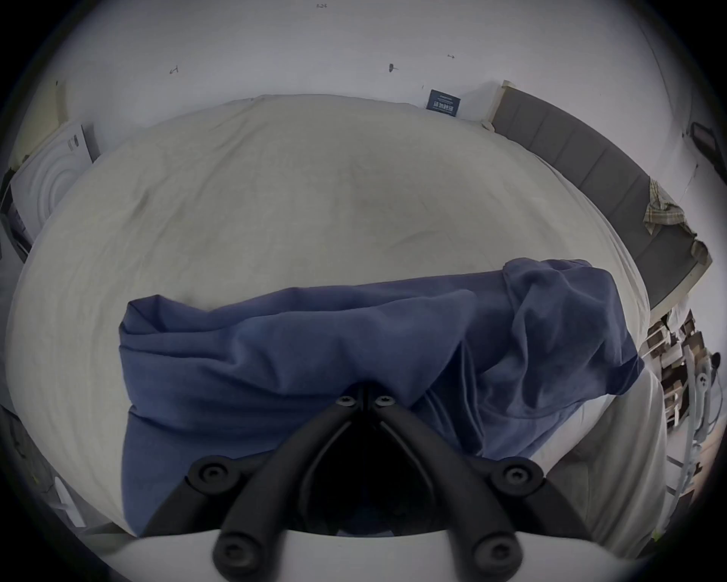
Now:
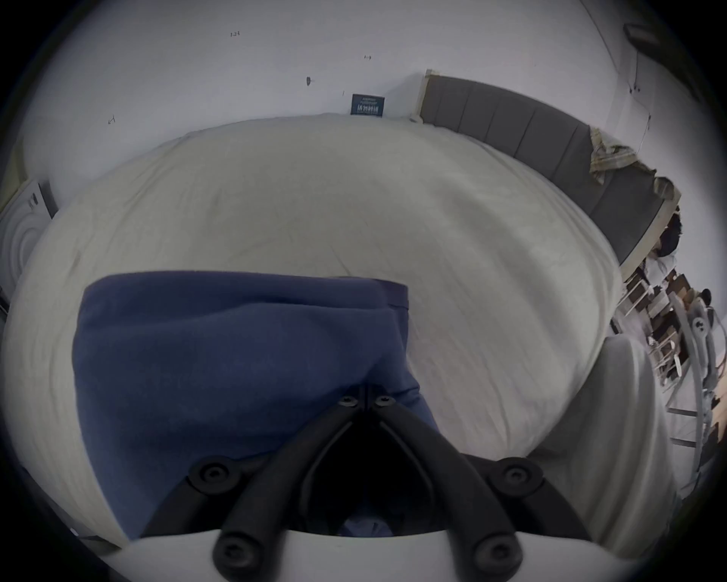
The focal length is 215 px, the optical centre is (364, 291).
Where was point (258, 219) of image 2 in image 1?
[410, 206]
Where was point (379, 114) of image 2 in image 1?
[453, 114]
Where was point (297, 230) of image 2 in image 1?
[450, 229]
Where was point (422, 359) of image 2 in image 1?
hidden
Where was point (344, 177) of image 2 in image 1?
[465, 183]
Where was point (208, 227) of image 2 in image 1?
[355, 200]
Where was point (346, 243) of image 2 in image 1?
[490, 251]
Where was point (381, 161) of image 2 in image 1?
[485, 172]
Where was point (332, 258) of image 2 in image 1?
[485, 263]
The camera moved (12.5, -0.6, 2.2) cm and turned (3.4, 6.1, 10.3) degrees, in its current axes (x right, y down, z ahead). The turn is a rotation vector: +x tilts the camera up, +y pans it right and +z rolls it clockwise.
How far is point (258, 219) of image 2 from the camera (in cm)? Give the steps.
Match in image 1: (410, 206)
Lens distortion: too large to triangulate
Depth ~ 20.9 cm
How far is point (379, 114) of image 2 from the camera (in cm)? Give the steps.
Match in image 1: (453, 114)
Lens distortion: too large to triangulate
Depth ~ 88.7 cm
